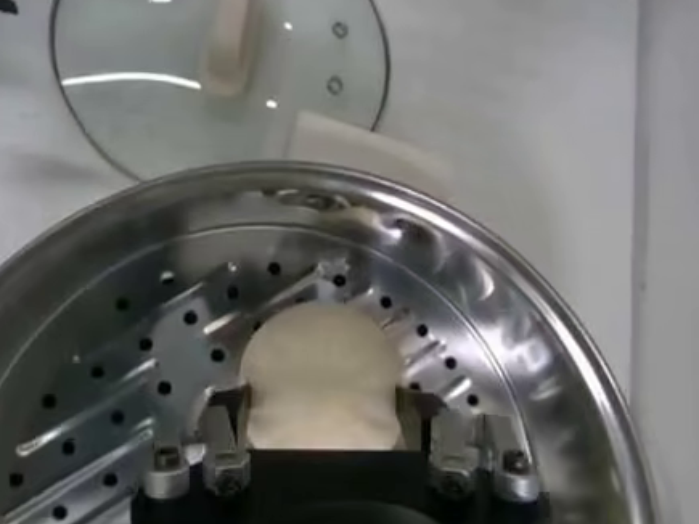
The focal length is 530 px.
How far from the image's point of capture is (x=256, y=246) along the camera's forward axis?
0.27 m

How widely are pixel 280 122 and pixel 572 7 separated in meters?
0.34

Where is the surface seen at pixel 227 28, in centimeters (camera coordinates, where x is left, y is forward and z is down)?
(9.1, 39.1, -17.2)

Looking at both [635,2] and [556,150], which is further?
[635,2]

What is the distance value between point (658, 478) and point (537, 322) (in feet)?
1.08

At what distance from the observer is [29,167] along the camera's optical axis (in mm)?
390

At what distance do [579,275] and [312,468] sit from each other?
41.8cm

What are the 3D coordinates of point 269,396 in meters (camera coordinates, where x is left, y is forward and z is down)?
(0.034, 0.222, 0.057)

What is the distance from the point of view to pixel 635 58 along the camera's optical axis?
58.4 centimetres

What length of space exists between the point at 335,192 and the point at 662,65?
482mm

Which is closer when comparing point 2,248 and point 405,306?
point 405,306

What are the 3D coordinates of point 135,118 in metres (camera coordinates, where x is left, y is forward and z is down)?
(0.173, 0.418, -0.116)

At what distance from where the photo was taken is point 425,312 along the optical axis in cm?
28.4

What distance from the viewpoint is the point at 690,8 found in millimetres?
540

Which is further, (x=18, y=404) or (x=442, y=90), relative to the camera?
(x=442, y=90)

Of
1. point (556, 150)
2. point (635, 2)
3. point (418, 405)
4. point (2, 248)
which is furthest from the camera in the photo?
point (635, 2)

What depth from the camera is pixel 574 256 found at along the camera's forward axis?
0.51 meters

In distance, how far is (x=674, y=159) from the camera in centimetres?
52.3

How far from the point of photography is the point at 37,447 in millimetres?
220

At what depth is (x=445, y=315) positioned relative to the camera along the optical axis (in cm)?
28.1

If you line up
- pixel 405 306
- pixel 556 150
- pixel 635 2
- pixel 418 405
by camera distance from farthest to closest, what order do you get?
pixel 635 2
pixel 556 150
pixel 405 306
pixel 418 405

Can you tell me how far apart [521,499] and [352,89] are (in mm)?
396

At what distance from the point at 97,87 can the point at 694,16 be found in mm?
541
